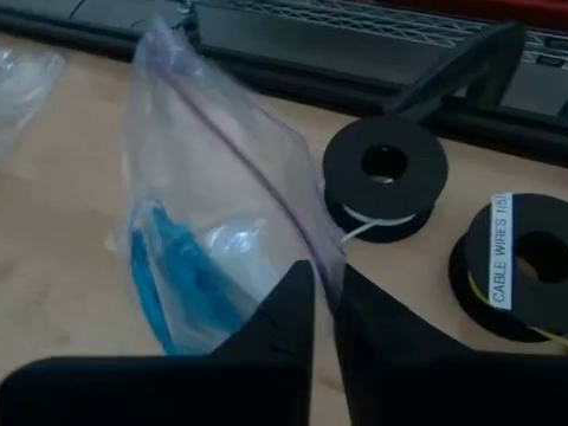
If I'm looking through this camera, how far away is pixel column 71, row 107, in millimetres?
311
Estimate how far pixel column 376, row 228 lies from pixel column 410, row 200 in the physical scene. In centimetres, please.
2.7
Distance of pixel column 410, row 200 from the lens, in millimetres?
200
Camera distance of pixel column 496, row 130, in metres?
0.232
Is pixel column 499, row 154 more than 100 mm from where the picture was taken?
yep
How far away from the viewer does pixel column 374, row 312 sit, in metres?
0.073
